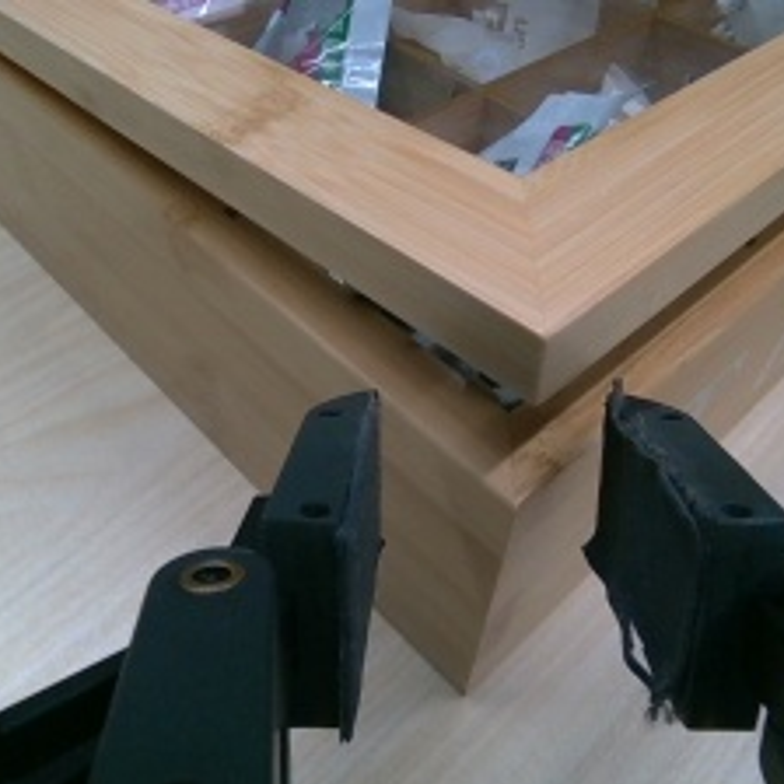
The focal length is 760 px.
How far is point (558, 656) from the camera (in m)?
0.17
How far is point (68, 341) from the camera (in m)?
0.22
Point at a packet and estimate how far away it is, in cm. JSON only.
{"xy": [323, 36], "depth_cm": 18.7}
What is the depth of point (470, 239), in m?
0.09
